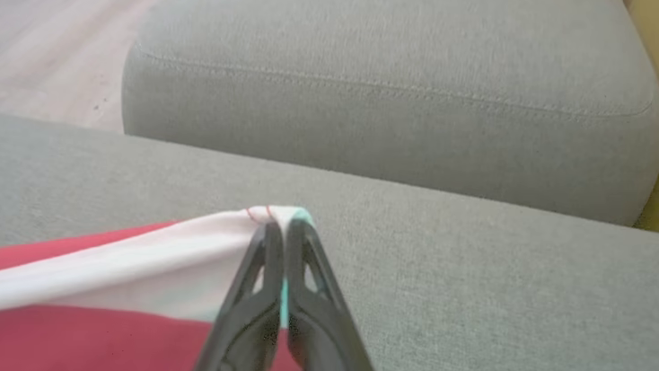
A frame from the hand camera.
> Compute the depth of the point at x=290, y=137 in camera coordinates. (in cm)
44.6 cm
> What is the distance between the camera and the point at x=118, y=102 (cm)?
95.4 cm
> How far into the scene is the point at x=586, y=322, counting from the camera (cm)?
21.1 cm
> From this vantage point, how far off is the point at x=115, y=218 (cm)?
23.6 cm
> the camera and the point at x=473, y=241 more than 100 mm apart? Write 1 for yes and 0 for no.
1
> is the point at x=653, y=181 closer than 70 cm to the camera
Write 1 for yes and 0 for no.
1
